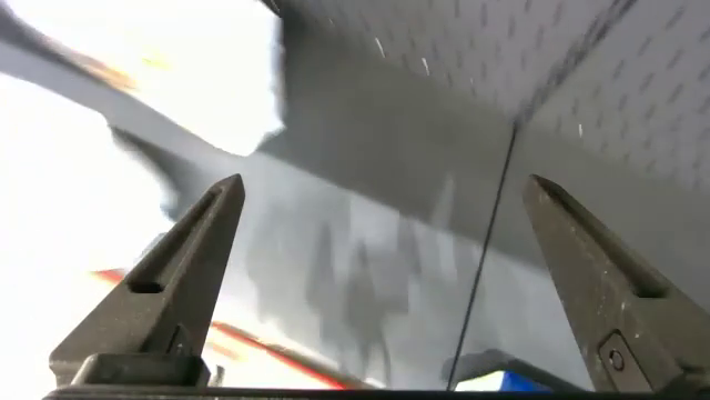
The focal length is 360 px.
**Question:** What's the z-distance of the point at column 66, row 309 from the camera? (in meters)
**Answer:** approximately 0.257 meters

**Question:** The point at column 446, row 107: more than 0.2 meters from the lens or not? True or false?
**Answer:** true

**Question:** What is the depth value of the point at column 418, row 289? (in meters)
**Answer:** approximately 0.284 meters

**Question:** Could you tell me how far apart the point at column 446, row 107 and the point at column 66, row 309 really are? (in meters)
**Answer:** approximately 0.354 meters

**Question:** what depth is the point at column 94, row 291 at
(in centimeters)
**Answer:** approximately 25.9 centimeters

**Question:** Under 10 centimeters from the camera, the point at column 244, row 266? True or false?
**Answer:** false

